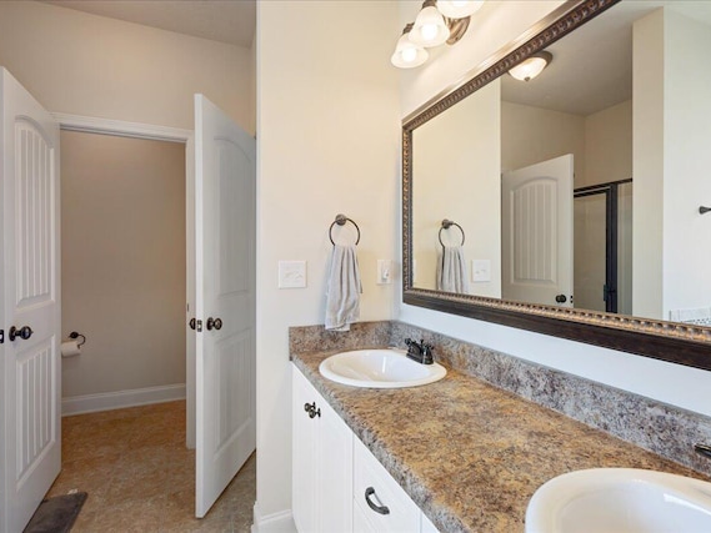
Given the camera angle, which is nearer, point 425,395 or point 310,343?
point 425,395

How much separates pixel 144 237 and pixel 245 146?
1598mm

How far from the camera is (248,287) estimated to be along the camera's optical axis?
2222mm

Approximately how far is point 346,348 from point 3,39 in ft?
8.35

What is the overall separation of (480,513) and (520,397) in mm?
582

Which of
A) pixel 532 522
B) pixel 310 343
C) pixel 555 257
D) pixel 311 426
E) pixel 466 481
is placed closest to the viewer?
pixel 532 522

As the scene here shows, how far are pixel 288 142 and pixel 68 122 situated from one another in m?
1.49

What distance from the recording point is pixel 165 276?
3.24 meters

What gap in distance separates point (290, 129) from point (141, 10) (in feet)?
4.77

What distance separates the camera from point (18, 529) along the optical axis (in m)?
1.63

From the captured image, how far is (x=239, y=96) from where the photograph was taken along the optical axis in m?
2.59

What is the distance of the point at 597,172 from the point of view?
0.91 metres

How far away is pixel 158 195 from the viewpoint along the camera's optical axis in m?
3.19

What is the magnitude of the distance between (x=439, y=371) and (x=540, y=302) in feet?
1.40

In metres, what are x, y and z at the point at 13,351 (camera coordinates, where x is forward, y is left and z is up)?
(1.58, 1.43, -0.36)

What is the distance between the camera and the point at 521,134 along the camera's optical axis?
1.15m

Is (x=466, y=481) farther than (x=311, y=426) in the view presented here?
No

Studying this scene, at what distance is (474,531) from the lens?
539mm

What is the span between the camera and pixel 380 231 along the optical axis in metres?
1.78

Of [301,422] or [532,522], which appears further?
[301,422]

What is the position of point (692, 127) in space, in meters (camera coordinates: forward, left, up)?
(0.73, -0.68, 0.28)

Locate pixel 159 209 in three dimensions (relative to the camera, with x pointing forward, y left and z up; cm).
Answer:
(320, 168, 49)

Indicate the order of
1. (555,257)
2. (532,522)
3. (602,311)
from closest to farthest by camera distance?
(532,522)
(602,311)
(555,257)
